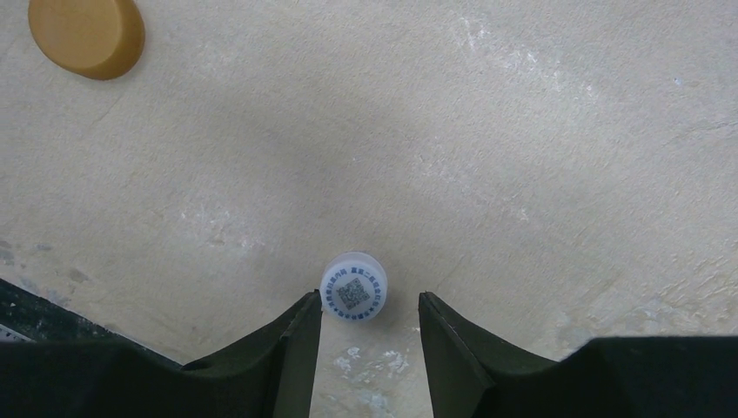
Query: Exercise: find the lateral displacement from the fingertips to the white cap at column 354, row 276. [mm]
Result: Left by 6 millimeters
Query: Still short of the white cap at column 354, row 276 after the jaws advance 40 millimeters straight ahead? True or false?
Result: False
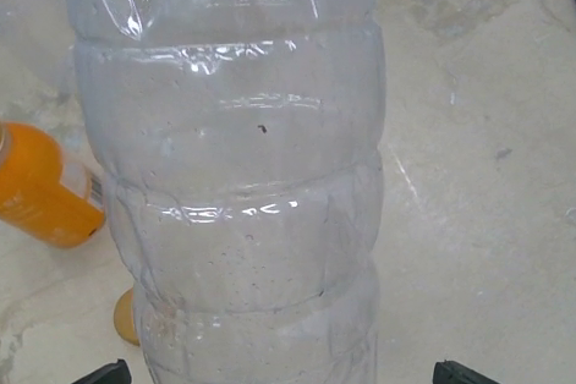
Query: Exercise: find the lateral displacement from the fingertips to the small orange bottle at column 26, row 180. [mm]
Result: Left by 157 millimeters
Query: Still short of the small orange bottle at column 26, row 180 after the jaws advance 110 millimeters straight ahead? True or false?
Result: True
